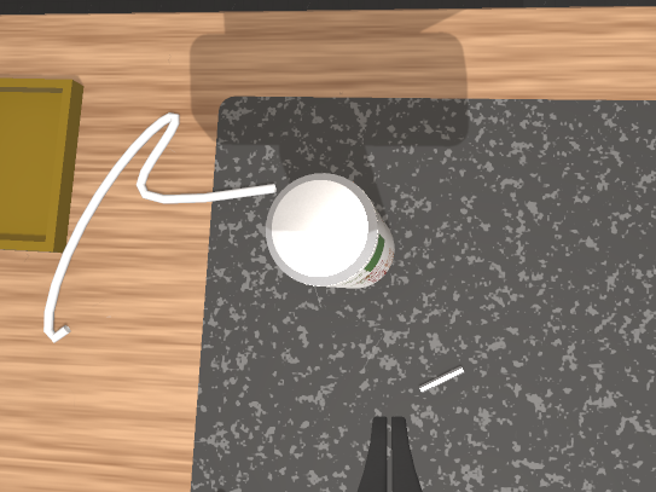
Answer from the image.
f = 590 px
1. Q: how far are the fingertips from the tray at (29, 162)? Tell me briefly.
roughly 39.5 cm
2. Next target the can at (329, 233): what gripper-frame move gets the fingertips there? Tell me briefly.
Should be 2.7 cm left, 1.9 cm up and 13.0 cm forward.
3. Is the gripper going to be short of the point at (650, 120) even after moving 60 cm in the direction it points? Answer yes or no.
No.
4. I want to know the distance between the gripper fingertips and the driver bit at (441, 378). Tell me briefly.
Around 24.6 cm to the driver bit at (441, 378).
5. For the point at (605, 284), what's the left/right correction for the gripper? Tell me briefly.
It comes to 14.3 cm right.
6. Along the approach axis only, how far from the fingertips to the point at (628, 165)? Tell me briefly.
That'd be 26.2 cm.
